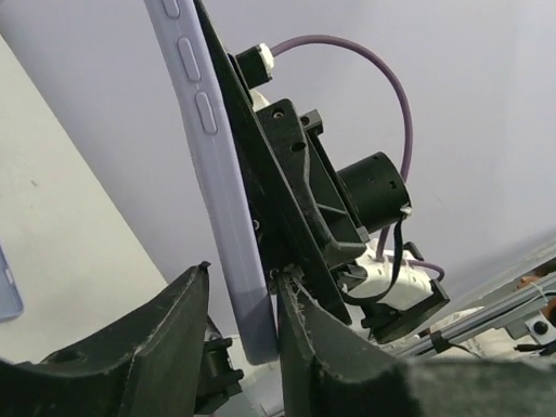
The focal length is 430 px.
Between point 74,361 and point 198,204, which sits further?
point 198,204

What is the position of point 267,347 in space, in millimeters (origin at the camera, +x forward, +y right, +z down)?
(133, -3, 44)

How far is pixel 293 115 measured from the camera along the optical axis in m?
0.246

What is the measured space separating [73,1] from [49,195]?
427mm

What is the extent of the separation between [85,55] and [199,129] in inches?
33.64

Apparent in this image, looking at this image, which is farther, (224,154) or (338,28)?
(338,28)

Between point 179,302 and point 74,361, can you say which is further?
point 179,302

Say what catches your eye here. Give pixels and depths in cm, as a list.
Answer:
- lavender phone case (208, 150): 12.6 cm

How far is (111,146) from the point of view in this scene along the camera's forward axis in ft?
2.831

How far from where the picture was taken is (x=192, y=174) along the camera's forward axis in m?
0.864

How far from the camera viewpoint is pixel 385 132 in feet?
2.790

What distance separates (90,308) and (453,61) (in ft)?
2.523

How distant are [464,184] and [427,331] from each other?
0.298m

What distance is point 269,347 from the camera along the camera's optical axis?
133 millimetres

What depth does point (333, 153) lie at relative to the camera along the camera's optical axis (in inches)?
33.87

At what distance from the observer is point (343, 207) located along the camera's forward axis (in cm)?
24.2

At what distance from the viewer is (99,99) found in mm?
853

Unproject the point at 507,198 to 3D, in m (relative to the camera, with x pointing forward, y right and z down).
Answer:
(0.862, 0.453, -0.018)
